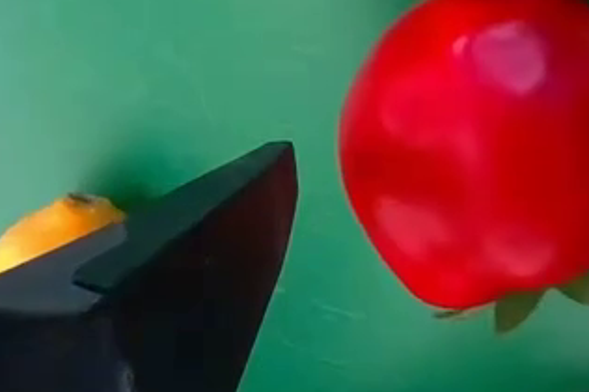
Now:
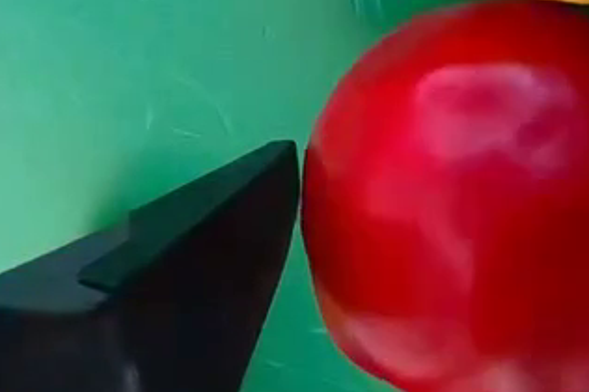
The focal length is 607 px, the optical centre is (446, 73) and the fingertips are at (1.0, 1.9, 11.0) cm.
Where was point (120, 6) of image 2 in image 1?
[128, 1]
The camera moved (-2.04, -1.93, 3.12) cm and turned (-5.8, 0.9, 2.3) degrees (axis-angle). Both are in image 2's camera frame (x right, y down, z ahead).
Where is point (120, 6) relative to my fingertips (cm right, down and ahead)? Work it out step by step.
Match in image 1: (128, 1)
Lens distortion: small
With the camera's turn undone = (128, 1) rotated by (5.8, -0.9, -2.3) degrees = (106, -50)
Disparity in y = -50 - 6 = -56 px
Pixels from centre = -50 - 73 = -123 px
Depth = (focal length * move down - pixels from centre * move ahead) / disparity = (607 * (-1.93) - (-123) * 3.12) / (-56) = (-1171.51 - (-383.76)) / (-56) = -787.75 / (-56) = 14.1 cm
Right of the camera = (x - centre x) * depth / focal length = (120 - 446) * 14.1 / 607 = -7.6 cm
Down from the camera = (y - centre y) * depth / focal length = (6 - 73) * 14.1 / 607 = -1.6 cm
From the fingertips = (right, down, depth) - fingertips = (-7.6, -1.6, 14.1) - (1.0, 1.9, 11.0) = (-8.6, -3.5, 3.1) cm
Between the fingers? no
